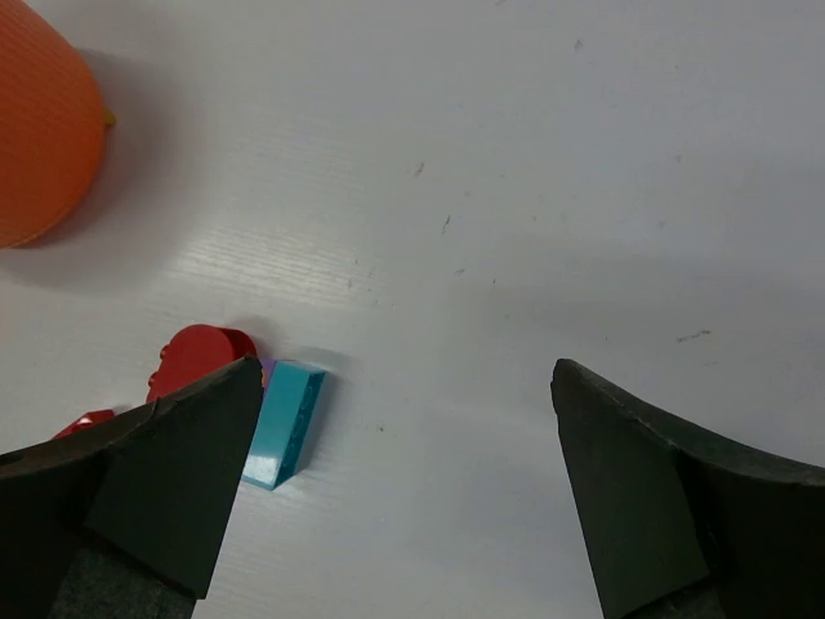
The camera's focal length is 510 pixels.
Q: If arms enter from the left and right edges of the photo and the nearer arm always does the grasp, should the left arm take the orange bowl at pixel 53,112?
A: Yes
Q: Is the statement 'the teal block at pixel 293,387 is to the right of the gripper, as the camera sees it' true or false?
A: False
